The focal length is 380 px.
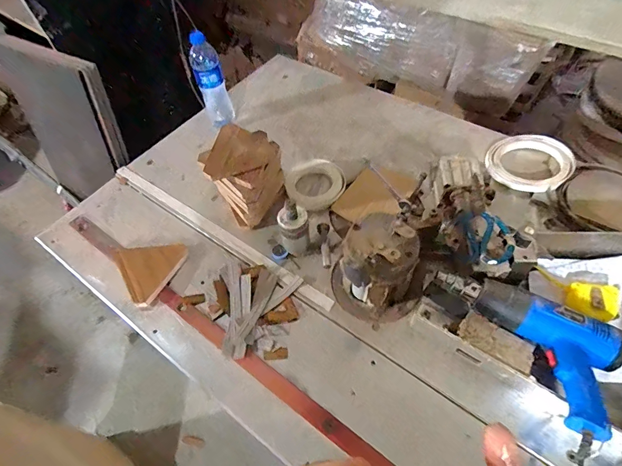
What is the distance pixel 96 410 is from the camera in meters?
1.522

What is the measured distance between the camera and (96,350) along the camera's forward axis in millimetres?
1529

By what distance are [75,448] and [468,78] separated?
6.071ft

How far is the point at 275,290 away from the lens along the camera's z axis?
72.0 centimetres

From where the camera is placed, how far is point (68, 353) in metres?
1.521

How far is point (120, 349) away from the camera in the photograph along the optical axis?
5.120 feet

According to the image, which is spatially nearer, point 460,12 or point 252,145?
point 252,145

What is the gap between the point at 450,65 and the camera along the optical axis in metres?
1.436

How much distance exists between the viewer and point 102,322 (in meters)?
1.582

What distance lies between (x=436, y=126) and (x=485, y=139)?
0.412ft

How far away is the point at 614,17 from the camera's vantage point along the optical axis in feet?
2.681

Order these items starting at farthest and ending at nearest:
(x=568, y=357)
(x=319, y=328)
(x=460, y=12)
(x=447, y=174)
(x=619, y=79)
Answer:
(x=619, y=79), (x=460, y=12), (x=447, y=174), (x=319, y=328), (x=568, y=357)

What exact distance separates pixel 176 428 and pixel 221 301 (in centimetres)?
94.2

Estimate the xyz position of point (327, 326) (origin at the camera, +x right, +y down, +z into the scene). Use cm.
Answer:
(2.9, 16.5, 67.4)

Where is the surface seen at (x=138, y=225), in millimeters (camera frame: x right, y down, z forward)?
(-382, -17, 843)

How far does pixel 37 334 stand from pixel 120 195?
41.81 inches

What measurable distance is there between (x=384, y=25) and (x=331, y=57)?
0.322 metres

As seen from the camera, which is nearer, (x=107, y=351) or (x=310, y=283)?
(x=310, y=283)

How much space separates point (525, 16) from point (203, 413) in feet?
5.151

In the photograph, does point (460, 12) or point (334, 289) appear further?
point (460, 12)

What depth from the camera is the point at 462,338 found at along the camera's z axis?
1.945 ft

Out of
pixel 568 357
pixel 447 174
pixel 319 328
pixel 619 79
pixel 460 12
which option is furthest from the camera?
pixel 619 79

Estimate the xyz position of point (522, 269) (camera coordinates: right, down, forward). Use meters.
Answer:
(0.349, 0.061, 0.630)
